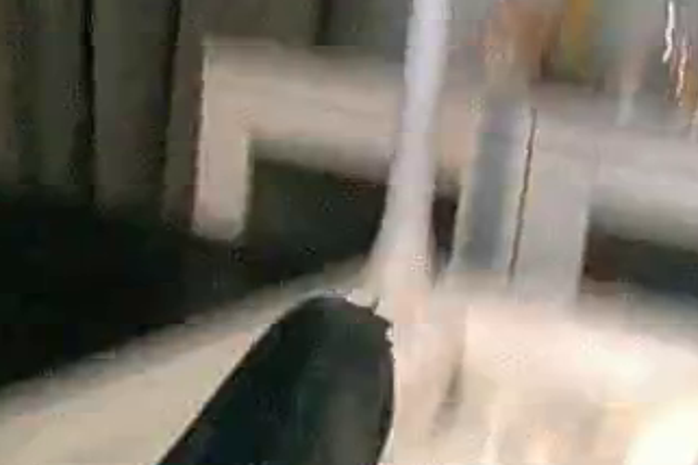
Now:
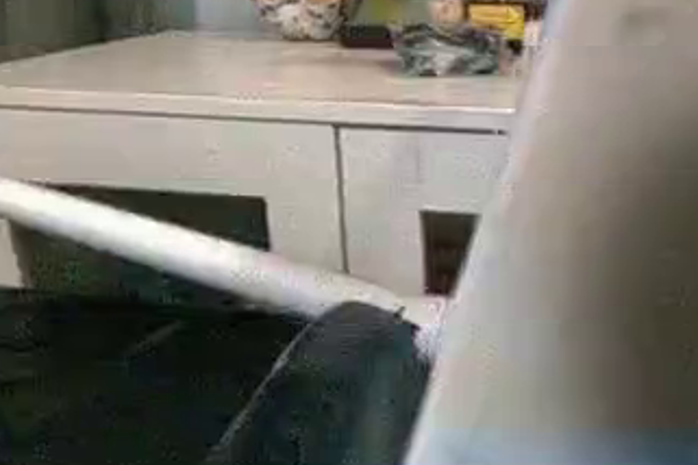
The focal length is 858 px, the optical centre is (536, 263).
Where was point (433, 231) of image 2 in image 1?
[596, 224]
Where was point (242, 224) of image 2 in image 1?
[438, 200]
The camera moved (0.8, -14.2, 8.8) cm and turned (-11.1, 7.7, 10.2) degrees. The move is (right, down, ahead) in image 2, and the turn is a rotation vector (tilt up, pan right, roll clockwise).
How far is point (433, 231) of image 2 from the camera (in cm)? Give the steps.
Same point in image 1: (596, 224)
Lens distortion: small
Corrected for the turn = (596, 224) rotated by (11.1, -7.7, -10.2) degrees = (458, 54)
Shift in y = 54 - 231 = -177 px
Pixels from centre = 54 - 263 = -209 px
Depth = (focal length * move down - pixels from centre * move ahead) / shift = (858 * (-14.2) - (-209) * 8.8) / (-177) = (-12183.6 - (-1839.2)) / (-177) = -10344.4 / (-177) = 58.4 cm
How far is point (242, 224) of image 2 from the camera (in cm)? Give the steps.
Same point in image 1: (438, 200)
Lens distortion: small
Corrected for the turn = (438, 200) rotated by (11.1, -7.7, -10.2) degrees = (288, 55)
Shift in y = 55 - 224 = -169 px
Pixels from centre = 55 - 263 = -208 px
Depth = (focal length * move down - pixels from centre * move ahead) / shift = (858 * (-14.2) - (-208) * 8.8) / (-169) = (-12183.6 - (-1830.4)) / (-169) = -10353.2 / (-169) = 61.3 cm
